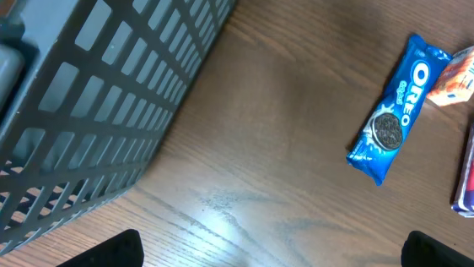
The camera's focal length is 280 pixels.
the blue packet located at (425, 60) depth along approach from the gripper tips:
29.6 centimetres
